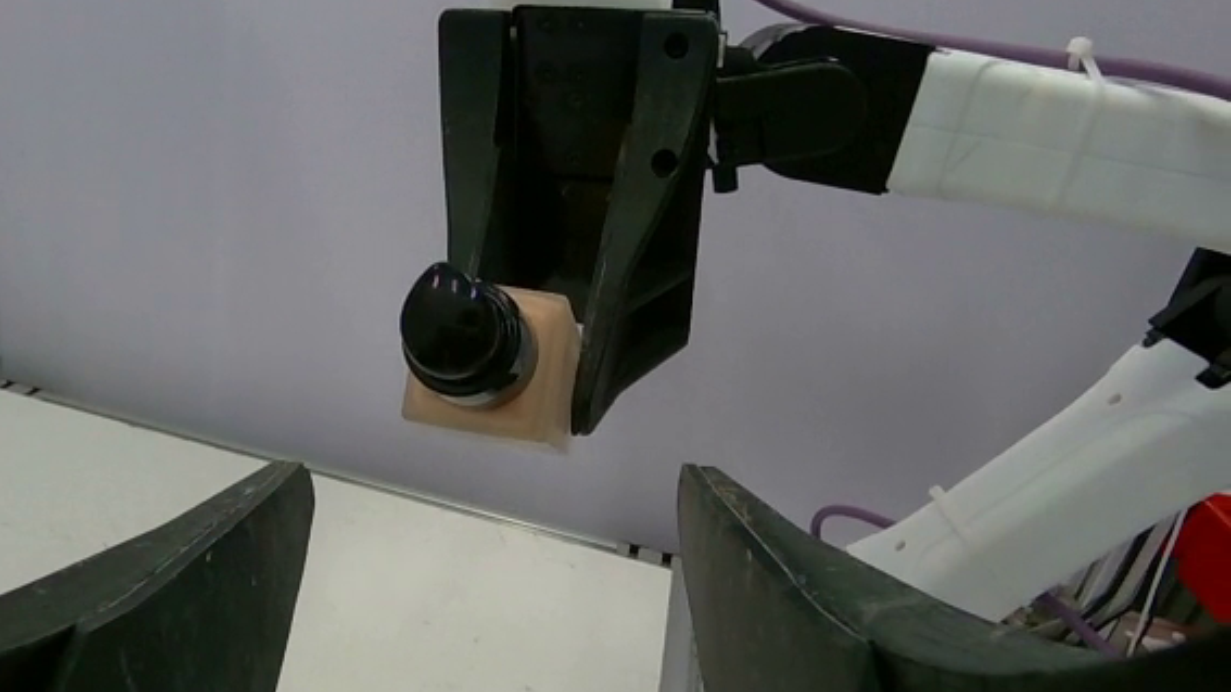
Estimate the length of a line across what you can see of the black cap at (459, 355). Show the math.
True size ≈ 2.2 cm
Edges: (441, 395), (492, 285)
Size in pixels = sqrt((492 - 441)^2 + (395 - 285)^2) = 121 px
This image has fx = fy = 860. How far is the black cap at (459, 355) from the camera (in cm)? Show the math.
Depth = focal length * true size / size in pixels = 860 * 2.2 / 121 = 15.6 cm
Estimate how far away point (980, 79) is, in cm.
31.4
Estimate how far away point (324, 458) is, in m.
0.822
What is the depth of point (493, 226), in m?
0.256
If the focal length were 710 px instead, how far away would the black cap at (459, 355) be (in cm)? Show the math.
Depth = focal length * true size / size in pixels = 710 * 2.2 / 121 = 12.9 cm
